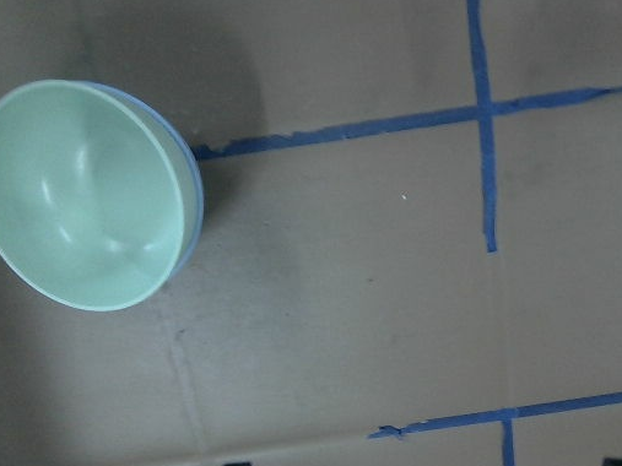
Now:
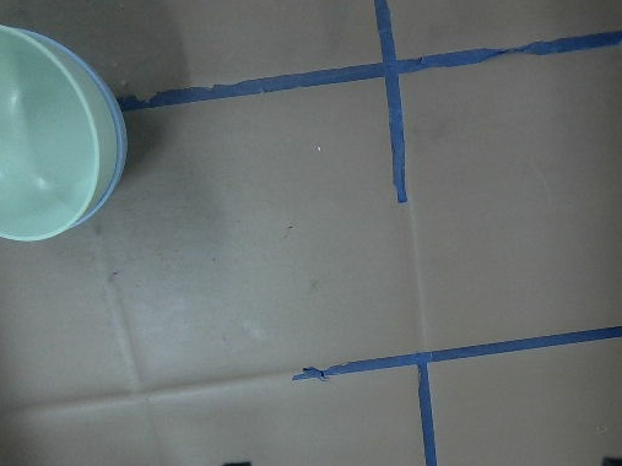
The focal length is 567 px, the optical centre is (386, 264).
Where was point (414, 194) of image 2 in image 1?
[504, 243]
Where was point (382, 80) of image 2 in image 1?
[475, 123]
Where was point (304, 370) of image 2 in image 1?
[381, 429]
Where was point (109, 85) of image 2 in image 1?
[184, 136]
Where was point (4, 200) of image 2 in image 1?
[68, 262]
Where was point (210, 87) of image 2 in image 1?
[288, 135]
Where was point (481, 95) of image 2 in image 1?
[582, 137]
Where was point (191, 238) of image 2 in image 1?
[265, 293]
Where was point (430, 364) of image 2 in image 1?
[515, 420]
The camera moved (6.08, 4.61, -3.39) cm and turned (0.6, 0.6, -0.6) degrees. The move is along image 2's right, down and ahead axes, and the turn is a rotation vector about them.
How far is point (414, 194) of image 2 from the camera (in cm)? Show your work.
Same point in image 1: (504, 243)
Lens distortion: small
Without the rotation = (504, 243) rotated by (-0.6, -0.6, 0.6) degrees = (498, 250)
Shift in x = 498 − 414 = 84 px
Pixels from centre = 498 − 386 = 112 px
Depth = (focal length × move right − pixels from centre × move ahead) / shift = (567 × 6.08 − 112 × (-3.39)) / 84 = (3447.36 − (-379.68)) / 84 = 3827.04 / 84 = 45.6 cm
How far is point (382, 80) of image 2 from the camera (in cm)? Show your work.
Same point in image 1: (475, 123)
Lens distortion: small
Without the rotation = (475, 123) rotated by (-0.6, -0.6, 0.6) degrees = (470, 130)
Shift in x = 470 − 382 = 88 px
Pixels from centre = 470 − 386 = 84 px
Depth = (focal length × move right − pixels from centre × move ahead) / shift = (567 × 6.08 − 84 × (-3.39)) / 88 = (3447.36 − (-284.76)) / 88 = 3732.12 / 88 = 42.4 cm
